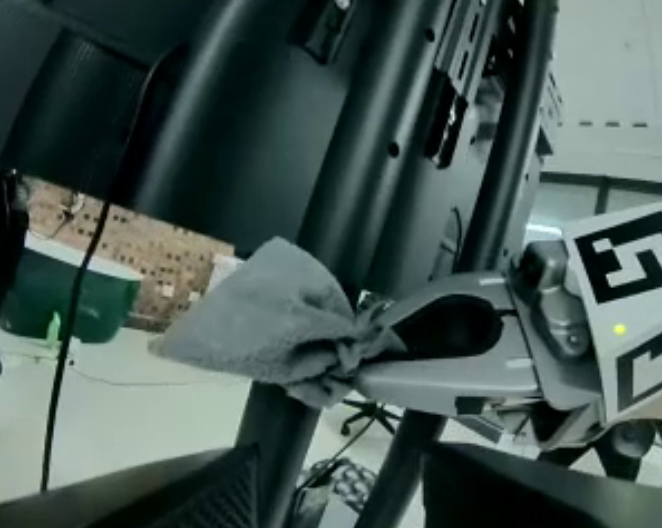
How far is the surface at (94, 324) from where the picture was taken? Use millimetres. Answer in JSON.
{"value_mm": 2156}

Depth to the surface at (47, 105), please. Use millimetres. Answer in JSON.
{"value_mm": 180}

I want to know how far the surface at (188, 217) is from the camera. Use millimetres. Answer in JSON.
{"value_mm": 234}

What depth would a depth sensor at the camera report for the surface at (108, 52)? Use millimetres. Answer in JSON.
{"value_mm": 198}

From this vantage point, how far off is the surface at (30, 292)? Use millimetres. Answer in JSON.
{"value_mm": 1846}

